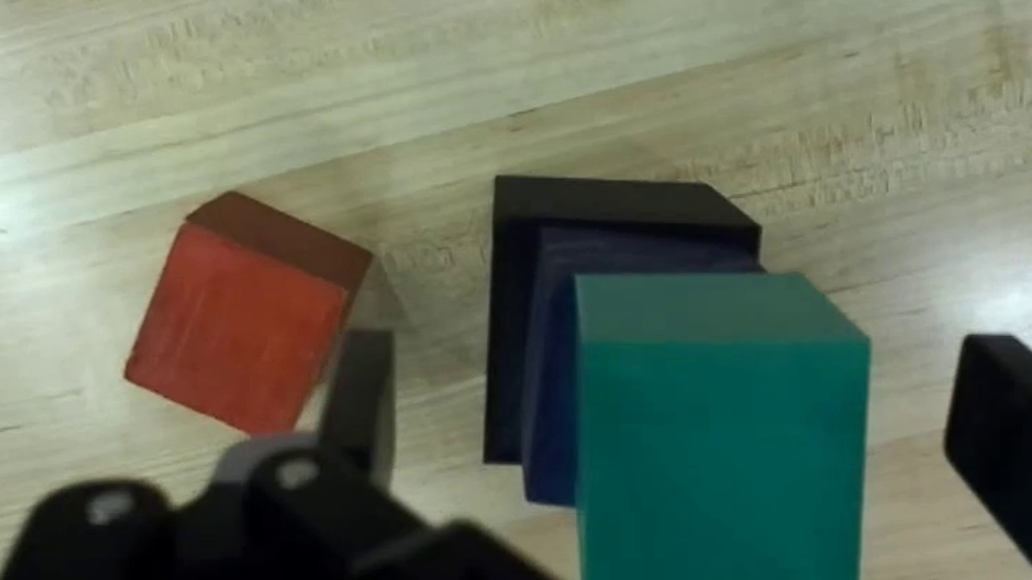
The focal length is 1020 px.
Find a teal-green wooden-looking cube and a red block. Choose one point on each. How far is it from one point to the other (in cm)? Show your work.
Teal-green wooden-looking cube: pixel (725, 359), depth ~ 16.0 cm
Red block: pixel (260, 279), depth ~ 27.7 cm
Difference across the image ~ 10.0 cm
Depth difference = 27.7 - 16.0 = 11.7 cm
Distance = sqrt(difference across the image**2 + depth difference**2) = sqrt(10.0**2 + 11.7**2) = 15.4 cm
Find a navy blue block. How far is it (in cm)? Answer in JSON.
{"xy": [576, 251], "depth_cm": 23.4}
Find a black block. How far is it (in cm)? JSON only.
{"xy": [663, 209], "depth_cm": 26.9}
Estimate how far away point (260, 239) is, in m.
0.290
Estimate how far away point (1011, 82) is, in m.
0.306
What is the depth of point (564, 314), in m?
0.209
